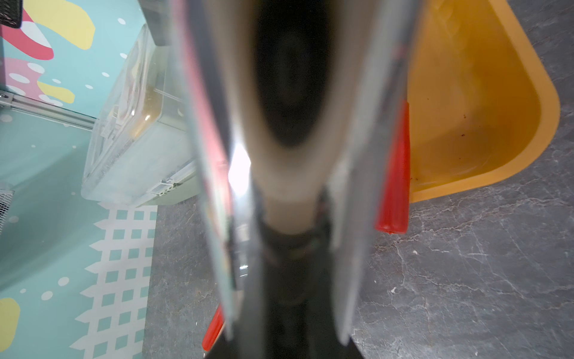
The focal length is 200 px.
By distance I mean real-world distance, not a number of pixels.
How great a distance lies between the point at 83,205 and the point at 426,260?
0.865 m

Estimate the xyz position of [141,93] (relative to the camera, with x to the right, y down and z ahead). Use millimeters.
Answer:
(-174, -92, 249)

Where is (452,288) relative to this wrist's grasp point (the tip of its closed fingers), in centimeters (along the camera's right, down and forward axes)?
(16.8, 5.5, 10.3)

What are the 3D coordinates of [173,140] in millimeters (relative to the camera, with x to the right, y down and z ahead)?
(-162, -46, 300)

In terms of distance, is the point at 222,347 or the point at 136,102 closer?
the point at 222,347

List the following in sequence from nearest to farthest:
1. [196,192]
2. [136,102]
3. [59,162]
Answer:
1. [136,102]
2. [196,192]
3. [59,162]

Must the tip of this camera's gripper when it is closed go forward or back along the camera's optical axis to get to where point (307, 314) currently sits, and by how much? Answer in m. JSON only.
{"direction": "back", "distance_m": 0.028}

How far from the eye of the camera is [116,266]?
64.9 centimetres

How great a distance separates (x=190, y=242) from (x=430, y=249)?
0.517 m

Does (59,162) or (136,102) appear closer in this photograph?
(136,102)

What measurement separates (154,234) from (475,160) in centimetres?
81.4

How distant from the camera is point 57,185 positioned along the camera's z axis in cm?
58.3

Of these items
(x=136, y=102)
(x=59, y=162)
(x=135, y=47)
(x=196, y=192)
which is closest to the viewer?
(x=136, y=102)

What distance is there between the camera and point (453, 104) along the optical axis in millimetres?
220

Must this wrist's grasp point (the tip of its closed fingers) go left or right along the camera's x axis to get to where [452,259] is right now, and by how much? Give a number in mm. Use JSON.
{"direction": "right", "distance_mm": 171}

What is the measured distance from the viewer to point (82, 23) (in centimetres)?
38.8

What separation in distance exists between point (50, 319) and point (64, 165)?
0.387 metres

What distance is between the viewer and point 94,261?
612 millimetres

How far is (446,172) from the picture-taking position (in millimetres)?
215

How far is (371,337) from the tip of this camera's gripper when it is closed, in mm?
215

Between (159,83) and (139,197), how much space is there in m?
0.308

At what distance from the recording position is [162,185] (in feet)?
1.313

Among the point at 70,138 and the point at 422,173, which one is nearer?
the point at 422,173

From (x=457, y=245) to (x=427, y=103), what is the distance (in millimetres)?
148

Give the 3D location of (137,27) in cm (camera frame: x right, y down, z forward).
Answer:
(-29.1, -27.2, 40.3)

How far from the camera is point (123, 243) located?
675 millimetres

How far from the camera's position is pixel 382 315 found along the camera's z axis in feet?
0.759
